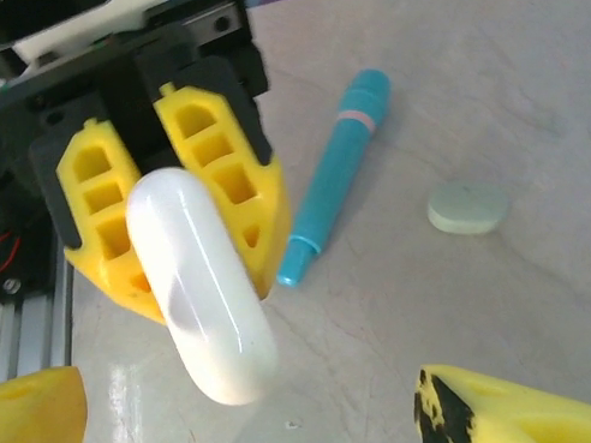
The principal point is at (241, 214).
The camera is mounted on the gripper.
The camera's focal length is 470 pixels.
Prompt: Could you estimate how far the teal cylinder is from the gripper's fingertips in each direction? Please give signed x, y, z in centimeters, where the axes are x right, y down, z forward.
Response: (8.2, -6.7, 31.8)

